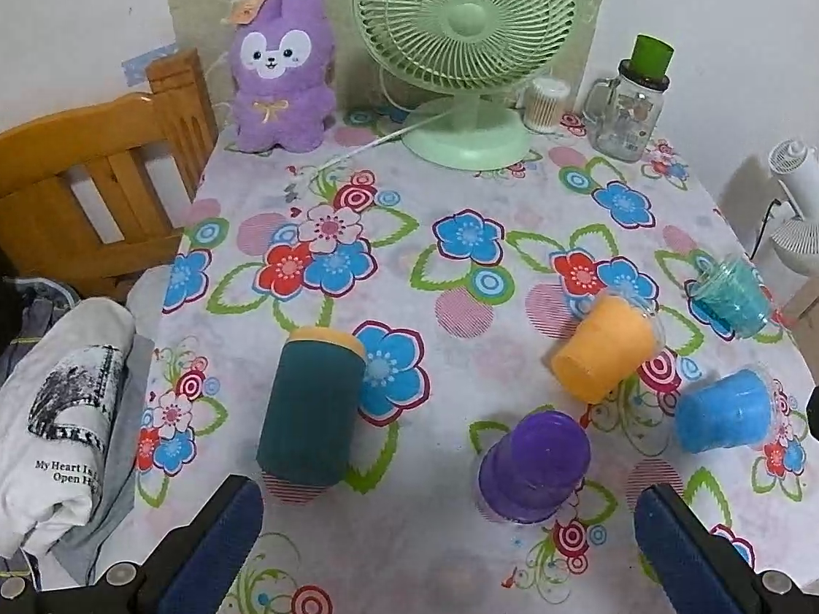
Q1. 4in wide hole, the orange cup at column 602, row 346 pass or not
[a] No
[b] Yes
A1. b

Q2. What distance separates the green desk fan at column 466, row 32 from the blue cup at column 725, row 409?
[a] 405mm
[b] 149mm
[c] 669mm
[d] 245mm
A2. a

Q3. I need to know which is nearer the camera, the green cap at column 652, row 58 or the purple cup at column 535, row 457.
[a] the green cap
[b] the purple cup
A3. b

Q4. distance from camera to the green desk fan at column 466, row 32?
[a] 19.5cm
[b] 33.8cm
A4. b

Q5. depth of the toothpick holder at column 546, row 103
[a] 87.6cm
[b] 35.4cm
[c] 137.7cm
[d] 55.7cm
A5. d

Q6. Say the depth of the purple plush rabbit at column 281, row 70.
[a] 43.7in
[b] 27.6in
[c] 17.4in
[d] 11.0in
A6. c

